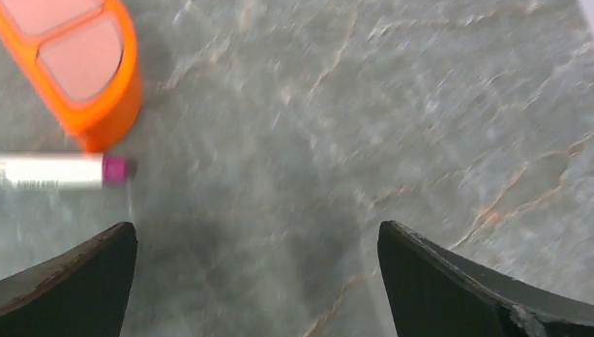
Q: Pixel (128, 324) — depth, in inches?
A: 5.6
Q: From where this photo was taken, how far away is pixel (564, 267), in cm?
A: 19.8
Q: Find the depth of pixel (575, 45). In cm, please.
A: 23.9
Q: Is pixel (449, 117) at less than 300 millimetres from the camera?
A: yes
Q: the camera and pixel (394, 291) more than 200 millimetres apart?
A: no
